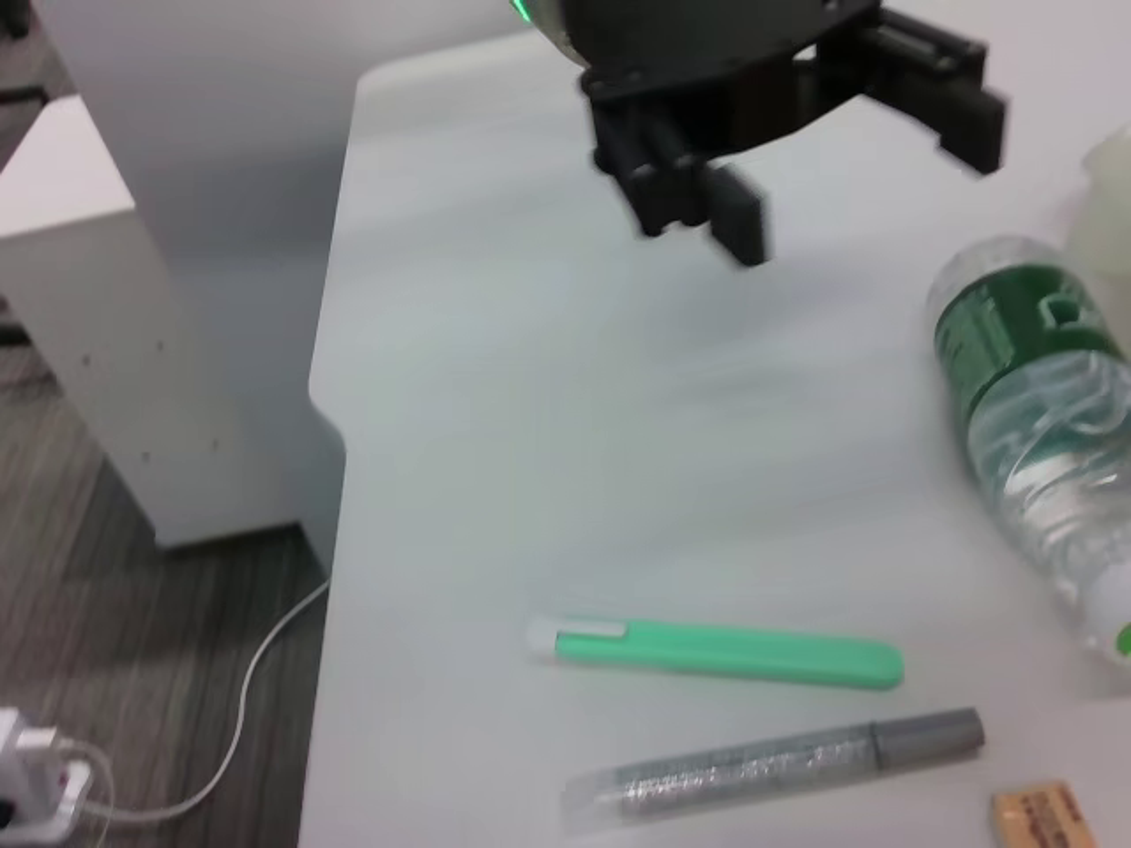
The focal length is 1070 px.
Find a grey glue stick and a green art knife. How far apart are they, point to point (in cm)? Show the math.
Grey glue stick: at (778, 767), depth ≈ 32.8 cm
Green art knife: at (725, 654), depth ≈ 36.3 cm
Gap in the image plane ≈ 2.9 cm
Depth gap = 36.3 − 32.8 = 3.5 cm
Straight-line distance = √(gap in the image plane² + depth gap²) = √(2.9² + 3.5²) = 4.5 cm
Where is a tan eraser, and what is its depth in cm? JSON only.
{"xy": [1050, 817], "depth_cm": 30.0}
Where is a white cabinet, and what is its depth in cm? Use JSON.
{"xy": [161, 352], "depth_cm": 137.7}
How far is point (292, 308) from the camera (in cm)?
96.7
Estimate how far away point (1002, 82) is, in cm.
63.2
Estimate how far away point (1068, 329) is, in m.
0.373
